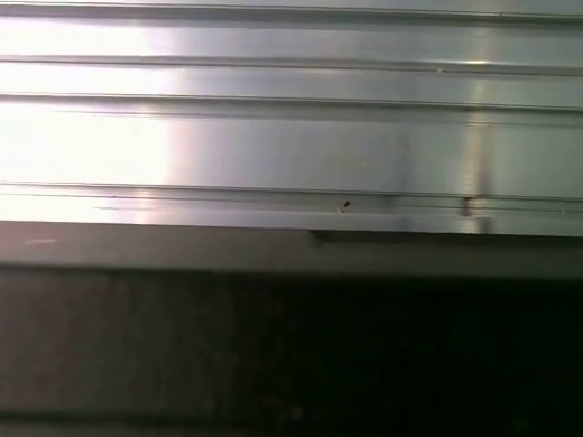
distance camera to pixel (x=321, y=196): 205 millimetres
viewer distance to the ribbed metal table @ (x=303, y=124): 204 millimetres
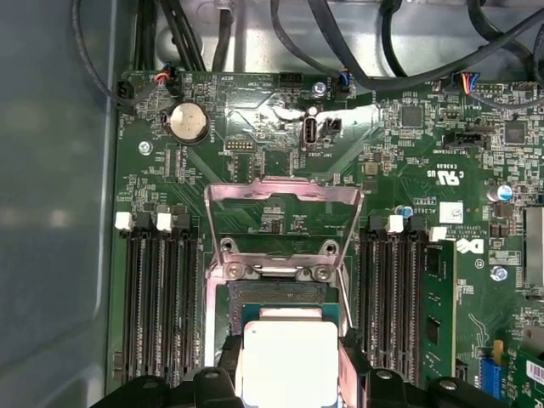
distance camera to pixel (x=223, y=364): 121 millimetres
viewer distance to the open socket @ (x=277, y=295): 177 millimetres
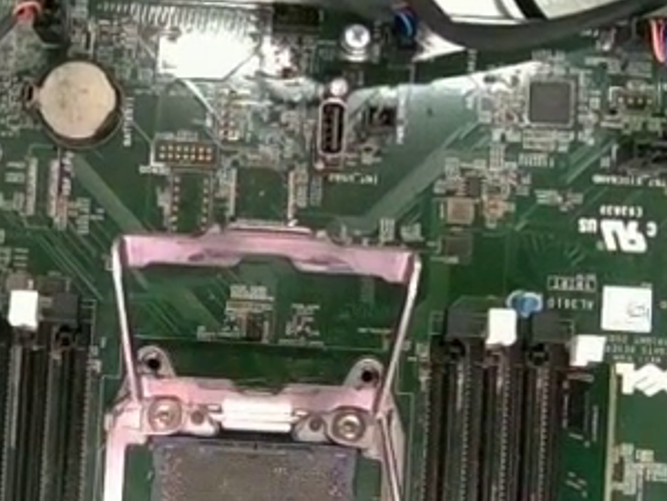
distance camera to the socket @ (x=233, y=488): 218 millimetres
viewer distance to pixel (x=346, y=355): 227 millimetres
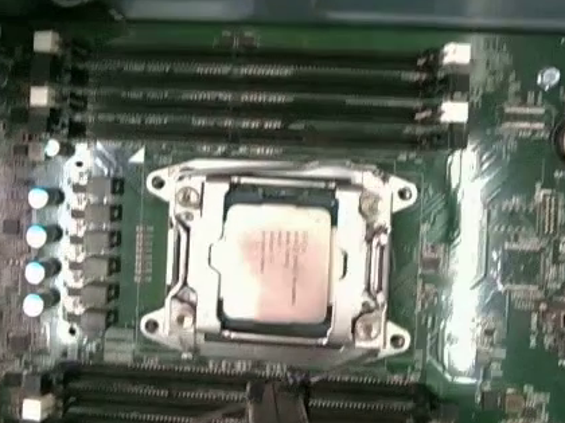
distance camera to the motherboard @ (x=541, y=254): 211 millimetres
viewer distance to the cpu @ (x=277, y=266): 200 millimetres
